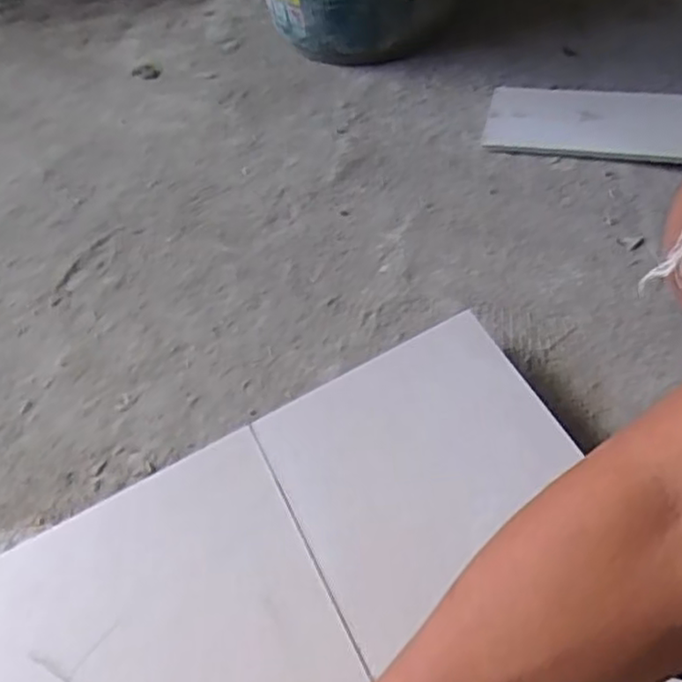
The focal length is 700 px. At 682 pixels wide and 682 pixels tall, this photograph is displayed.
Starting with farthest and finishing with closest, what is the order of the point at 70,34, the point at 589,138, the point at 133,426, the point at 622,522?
the point at 70,34
the point at 589,138
the point at 133,426
the point at 622,522

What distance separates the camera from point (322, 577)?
515 millimetres

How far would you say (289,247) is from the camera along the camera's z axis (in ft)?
2.424

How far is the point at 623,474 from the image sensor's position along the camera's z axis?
28.4cm

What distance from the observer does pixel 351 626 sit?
496 mm

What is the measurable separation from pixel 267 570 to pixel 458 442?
0.562ft

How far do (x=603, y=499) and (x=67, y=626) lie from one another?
406 millimetres

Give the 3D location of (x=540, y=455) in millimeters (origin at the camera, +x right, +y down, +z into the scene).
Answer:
(155, 87, 534)

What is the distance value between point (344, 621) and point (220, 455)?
0.163 metres

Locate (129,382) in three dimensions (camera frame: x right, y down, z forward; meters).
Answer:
(-0.194, 0.037, 0.671)

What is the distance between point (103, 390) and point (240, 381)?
12.7cm

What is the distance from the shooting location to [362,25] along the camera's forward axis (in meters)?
0.835

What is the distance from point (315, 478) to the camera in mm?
554

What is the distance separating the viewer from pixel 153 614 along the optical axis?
0.521 metres

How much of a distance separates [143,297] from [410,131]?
1.189 feet

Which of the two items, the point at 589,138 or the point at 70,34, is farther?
the point at 70,34

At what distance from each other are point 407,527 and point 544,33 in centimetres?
67.6

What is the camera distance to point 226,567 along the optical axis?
529mm

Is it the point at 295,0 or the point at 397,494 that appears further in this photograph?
the point at 295,0

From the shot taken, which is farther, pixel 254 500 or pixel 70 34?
pixel 70 34

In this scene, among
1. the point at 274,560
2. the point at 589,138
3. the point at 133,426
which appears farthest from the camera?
the point at 589,138

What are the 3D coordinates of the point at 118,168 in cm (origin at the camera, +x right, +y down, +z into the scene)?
(-26.1, -20.6, 83.6)

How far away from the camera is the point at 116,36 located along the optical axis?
970 millimetres
